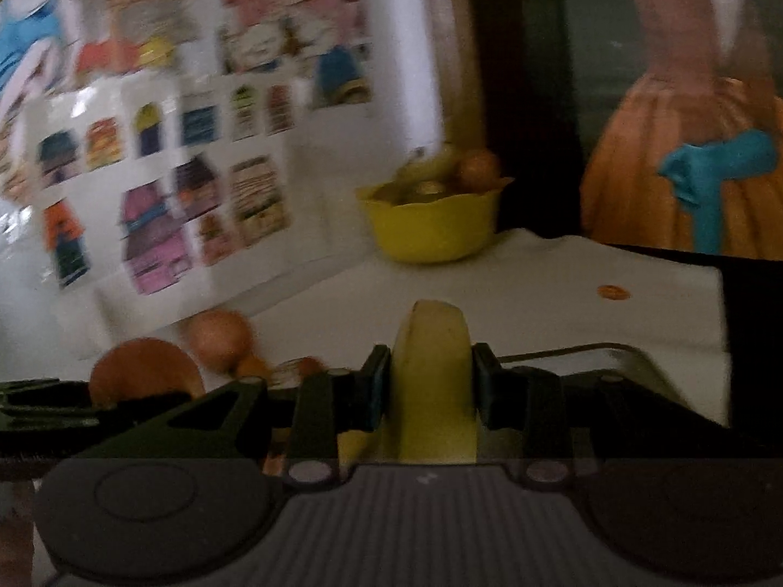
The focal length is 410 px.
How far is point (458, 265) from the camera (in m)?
0.538
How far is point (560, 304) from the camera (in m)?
0.407
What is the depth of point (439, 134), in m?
0.652
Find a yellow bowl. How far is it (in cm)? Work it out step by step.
Location: (447, 229)
Edge pixels: (372, 226), (496, 219)
Apparent size = √((496 - 372)² + (226 - 219)²) = 124 px
Real size ≈ 16.6 cm
Distance = focal length × real size / apparent size = 410 × 16.6 / 124 = 54.9 cm
